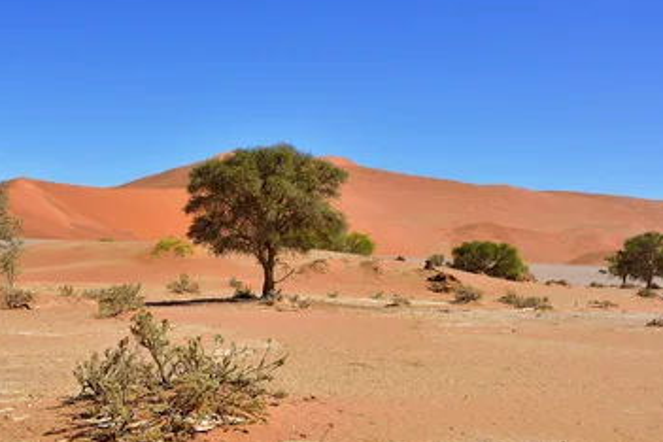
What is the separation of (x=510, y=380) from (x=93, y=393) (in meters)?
6.61

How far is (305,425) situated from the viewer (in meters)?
8.49

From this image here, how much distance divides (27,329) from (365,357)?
784cm

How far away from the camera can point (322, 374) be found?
1232 cm

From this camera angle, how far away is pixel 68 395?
31.0ft

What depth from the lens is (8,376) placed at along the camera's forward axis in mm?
10848

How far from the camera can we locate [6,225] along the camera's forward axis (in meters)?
31.5

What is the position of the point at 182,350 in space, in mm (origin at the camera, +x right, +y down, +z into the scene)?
(-1658, 1434, 8626)

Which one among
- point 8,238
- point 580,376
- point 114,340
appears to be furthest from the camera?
point 8,238

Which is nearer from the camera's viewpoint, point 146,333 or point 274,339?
point 146,333

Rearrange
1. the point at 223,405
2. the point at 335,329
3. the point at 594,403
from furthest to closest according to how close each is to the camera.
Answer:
the point at 335,329, the point at 594,403, the point at 223,405

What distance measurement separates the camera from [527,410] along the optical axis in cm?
1007

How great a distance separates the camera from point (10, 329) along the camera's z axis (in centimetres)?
1701

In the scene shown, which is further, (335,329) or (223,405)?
(335,329)

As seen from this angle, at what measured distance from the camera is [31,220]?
70.9m

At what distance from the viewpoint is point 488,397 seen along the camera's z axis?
429 inches

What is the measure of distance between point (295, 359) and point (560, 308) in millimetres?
17382

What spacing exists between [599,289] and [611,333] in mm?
20806

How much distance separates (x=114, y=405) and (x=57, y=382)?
3.13 meters

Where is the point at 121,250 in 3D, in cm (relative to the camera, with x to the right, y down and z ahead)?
(-1179, 167, 4322)

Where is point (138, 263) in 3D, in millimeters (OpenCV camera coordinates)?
(-9981, 2215, 39895)

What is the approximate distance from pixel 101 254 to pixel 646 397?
117ft

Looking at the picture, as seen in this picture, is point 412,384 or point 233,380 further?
point 412,384
